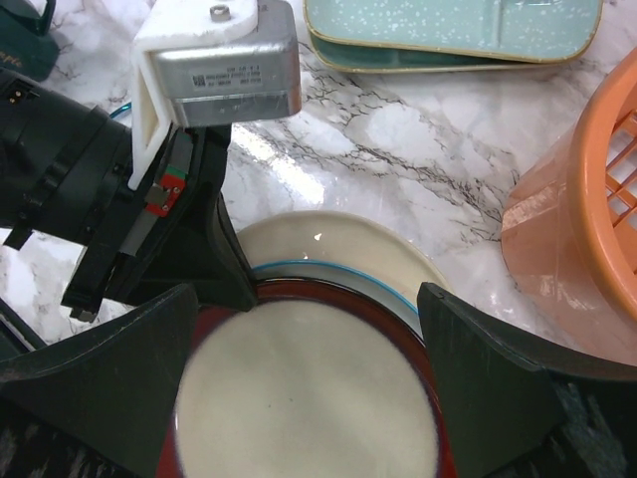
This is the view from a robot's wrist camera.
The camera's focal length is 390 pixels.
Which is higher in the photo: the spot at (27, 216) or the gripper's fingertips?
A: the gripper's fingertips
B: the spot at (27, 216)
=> B
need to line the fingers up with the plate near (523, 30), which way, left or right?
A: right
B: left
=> A
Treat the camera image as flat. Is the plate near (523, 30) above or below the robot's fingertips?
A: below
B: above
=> B
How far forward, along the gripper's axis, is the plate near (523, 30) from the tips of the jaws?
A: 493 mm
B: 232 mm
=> B
